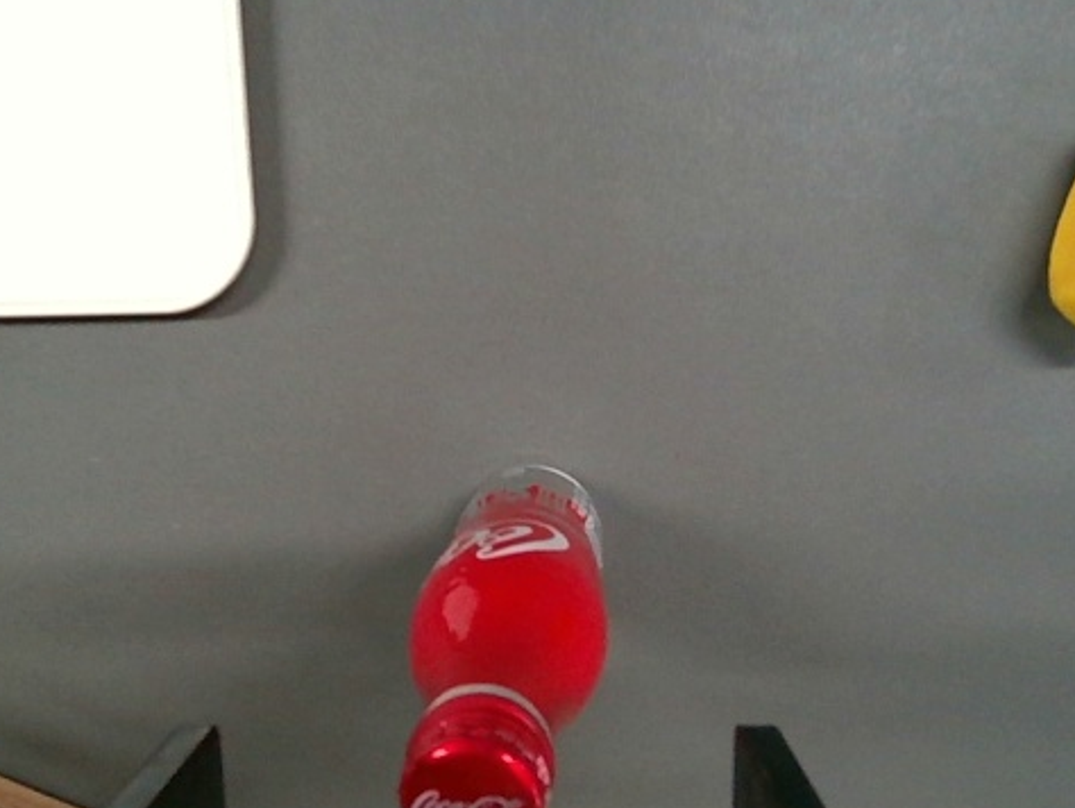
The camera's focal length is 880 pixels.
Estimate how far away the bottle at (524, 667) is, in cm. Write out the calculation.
Real size: about 4.6 cm
Edge pixels: (411, 660), (597, 673)
Apparent size = sqrt((597 - 411)^2 + (673 - 660)^2) = 186 px
Distance from the camera = focal length * real size / apparent size = 880 * 4.6 / 186 = 21.8 cm
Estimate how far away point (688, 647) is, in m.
0.341
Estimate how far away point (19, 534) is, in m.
0.344
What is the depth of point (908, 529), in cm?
33.0
